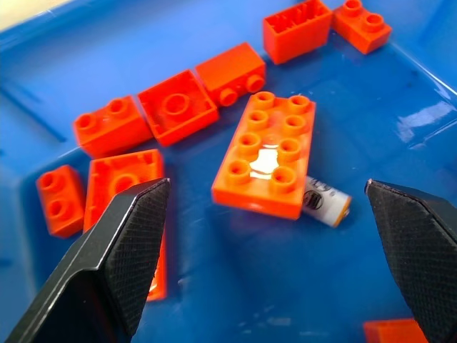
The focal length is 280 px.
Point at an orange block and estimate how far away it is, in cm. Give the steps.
Pixel: (269, 152)
Edge pixels: (230, 144), (308, 159)
Span in pixels = √((308 − 230)² + (159 − 144)²) = 79 px
True span ≈ 3.2 cm
Distance from the camera = focal length × true span / span in pixels = 280 × 3.2 / 79 = 11.3 cm
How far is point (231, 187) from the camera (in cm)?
10.6
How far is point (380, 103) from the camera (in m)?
0.140
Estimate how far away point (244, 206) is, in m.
0.109
